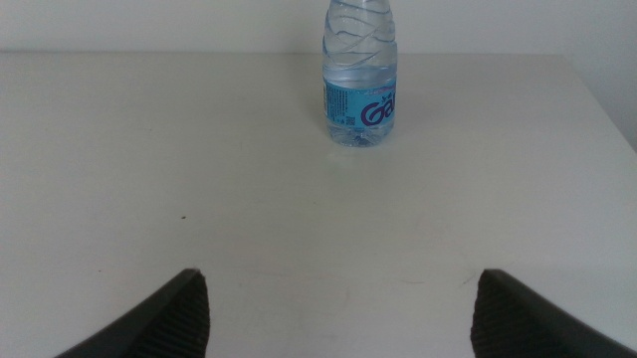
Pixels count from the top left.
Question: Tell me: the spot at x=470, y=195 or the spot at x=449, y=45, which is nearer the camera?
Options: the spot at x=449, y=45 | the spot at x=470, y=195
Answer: the spot at x=470, y=195

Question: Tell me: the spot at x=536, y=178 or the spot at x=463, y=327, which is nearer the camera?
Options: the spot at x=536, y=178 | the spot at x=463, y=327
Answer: the spot at x=463, y=327

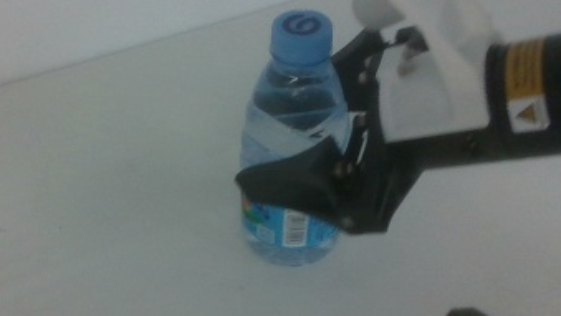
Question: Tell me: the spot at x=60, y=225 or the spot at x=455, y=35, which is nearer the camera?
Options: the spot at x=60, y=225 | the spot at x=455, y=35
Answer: the spot at x=455, y=35

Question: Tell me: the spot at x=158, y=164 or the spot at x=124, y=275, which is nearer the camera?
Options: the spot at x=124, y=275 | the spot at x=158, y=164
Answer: the spot at x=124, y=275

